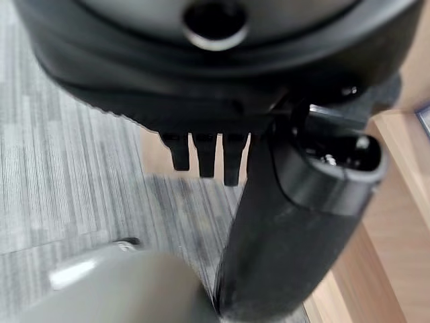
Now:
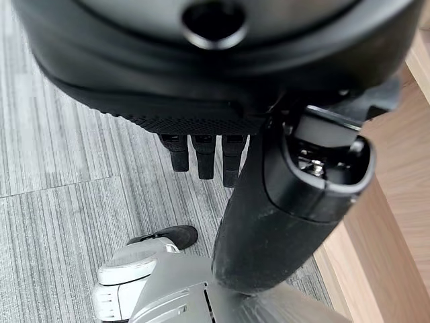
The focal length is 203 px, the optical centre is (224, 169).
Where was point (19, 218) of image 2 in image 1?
[1, 280]
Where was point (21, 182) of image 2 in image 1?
[5, 240]
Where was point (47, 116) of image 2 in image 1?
[35, 169]
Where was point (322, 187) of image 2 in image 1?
moved
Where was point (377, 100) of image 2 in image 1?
on the gripper
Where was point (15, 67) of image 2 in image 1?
[3, 118]
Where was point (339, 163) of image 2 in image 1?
on the gripper
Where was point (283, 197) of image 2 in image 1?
on the gripper
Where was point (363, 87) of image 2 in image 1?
on the gripper
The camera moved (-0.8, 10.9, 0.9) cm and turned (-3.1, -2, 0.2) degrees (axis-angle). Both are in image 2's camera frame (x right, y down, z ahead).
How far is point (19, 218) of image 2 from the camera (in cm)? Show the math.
Match in image 1: (1, 280)
Lens distortion: too large to triangulate
Estimated depth: about 45.2 cm
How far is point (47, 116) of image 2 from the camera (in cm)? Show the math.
Match in image 1: (35, 169)
Lens distortion: small
With the camera's turn undone = (35, 169) rotated by (3.1, 2, -0.2) degrees = (48, 159)
Disparity in y = 159 - 116 = 43 px
Pixels from centre = 159 - 169 = -10 px
Depth = (focal length * move down - pixels from centre * move ahead) / disparity = (203 * 10.9 - (-10) * 0.9) / 43 = (2212.7 - (-9)) / 43 = 2221.7 / 43 = 51.7 cm
